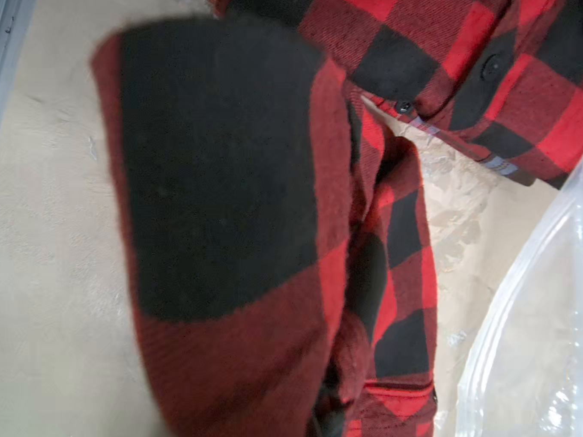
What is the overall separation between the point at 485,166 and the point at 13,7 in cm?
32.6

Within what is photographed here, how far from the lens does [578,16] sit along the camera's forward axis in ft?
0.518

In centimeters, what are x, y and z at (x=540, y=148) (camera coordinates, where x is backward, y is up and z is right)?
(-18.2, 4.0, 15.2)

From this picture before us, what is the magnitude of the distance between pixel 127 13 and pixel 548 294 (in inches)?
15.25

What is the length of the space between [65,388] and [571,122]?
1.169 feet

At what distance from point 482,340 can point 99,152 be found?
0.329 m

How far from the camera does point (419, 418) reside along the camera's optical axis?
0.617 feet

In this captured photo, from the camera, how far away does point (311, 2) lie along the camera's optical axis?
0.144 metres

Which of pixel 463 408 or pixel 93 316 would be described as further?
pixel 463 408

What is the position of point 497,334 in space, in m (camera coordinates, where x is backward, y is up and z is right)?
(-0.262, -0.094, 0.179)

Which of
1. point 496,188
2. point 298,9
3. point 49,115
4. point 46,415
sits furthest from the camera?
point 496,188

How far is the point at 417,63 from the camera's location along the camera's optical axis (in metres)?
0.153

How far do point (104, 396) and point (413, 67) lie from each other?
0.277 meters

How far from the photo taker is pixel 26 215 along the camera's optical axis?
0.565 feet

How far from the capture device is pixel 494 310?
10.16 inches

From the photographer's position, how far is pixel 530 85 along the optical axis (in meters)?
0.164

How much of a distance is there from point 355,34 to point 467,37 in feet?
0.196

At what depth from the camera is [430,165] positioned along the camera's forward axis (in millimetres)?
225

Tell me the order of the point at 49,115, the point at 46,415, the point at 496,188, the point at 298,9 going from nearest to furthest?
the point at 298,9, the point at 49,115, the point at 46,415, the point at 496,188

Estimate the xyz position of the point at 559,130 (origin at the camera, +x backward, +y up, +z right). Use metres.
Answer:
(-0.175, 0.049, 0.157)

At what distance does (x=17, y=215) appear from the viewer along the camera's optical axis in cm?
17.1

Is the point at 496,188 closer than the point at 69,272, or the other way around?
the point at 69,272

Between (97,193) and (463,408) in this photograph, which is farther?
(463,408)
